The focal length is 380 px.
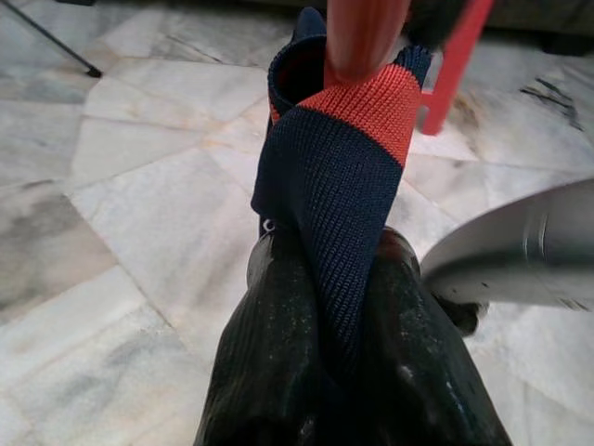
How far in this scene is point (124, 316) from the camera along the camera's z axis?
2.521ft

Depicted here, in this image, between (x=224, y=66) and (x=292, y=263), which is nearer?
(x=292, y=263)

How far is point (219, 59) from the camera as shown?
110.7 cm

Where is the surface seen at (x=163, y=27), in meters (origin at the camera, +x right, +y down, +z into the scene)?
(-0.423, -0.604, 1.154)

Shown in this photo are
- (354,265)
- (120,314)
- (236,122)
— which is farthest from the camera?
(236,122)

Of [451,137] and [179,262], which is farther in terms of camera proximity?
[451,137]

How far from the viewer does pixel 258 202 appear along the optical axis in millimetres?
90

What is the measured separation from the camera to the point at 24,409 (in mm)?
684

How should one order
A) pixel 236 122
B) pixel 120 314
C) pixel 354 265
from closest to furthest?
1. pixel 354 265
2. pixel 120 314
3. pixel 236 122

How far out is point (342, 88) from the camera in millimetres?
67

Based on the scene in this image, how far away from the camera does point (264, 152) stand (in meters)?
0.081

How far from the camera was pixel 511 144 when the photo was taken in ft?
3.347

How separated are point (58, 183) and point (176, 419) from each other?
2.029ft

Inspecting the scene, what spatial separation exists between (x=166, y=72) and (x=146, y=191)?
396mm

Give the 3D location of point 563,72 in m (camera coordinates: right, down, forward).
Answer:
(0.831, -0.468, 1.161)

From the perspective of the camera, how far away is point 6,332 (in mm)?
743

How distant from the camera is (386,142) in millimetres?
68

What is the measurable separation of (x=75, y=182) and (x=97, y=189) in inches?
2.35

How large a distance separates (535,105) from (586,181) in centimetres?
98.7

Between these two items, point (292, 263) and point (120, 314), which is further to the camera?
point (120, 314)

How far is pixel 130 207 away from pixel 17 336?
34.1 cm

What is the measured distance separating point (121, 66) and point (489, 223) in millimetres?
1100

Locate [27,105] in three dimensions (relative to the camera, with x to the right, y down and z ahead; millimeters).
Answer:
(-729, -309, 991)
